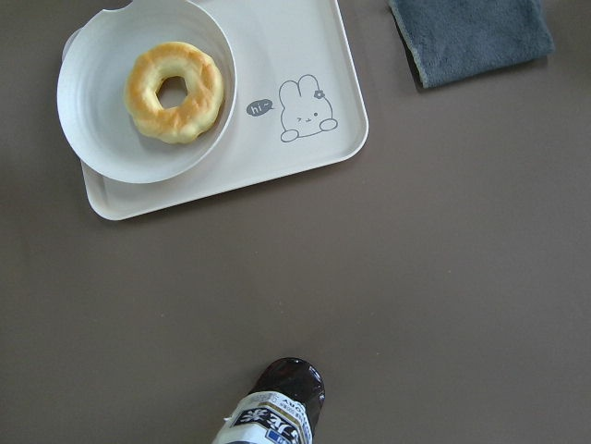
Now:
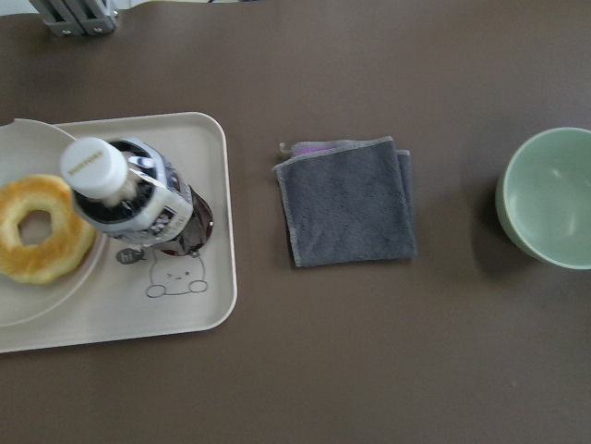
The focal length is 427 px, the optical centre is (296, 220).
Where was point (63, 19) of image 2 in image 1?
out of view
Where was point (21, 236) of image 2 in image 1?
[161, 103]
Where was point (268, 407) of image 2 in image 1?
[415, 226]
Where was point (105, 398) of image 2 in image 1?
[261, 237]
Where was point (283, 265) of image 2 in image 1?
[409, 91]
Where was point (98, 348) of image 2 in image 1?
[246, 195]
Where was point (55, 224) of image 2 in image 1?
[190, 83]
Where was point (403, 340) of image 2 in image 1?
[548, 143]
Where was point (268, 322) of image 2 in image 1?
[402, 147]
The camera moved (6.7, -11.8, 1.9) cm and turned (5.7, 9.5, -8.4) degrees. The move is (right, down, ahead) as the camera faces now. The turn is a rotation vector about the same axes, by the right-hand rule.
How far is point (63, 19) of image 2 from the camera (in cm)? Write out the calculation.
Match in image 1: out of view, so can't triangulate
Depth ~ 44.0 cm
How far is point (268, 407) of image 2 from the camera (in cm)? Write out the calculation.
Match in image 1: (415, 226)
Lens distortion: small
Corrected for the turn = (415, 226) rotated by (-5.7, -9.5, 8.4) degrees = (337, 280)
Shift in y = 280 - 407 = -127 px
Pixels from centre = 280 - 220 = 60 px
Depth = (focal length * move down - pixels from centre * move ahead) / shift = (427 * (-11.8) - 60 * 1.9) / (-127) = (-5038.6 - 114) / (-127) = -5152.6 / (-127) = 40.6 cm
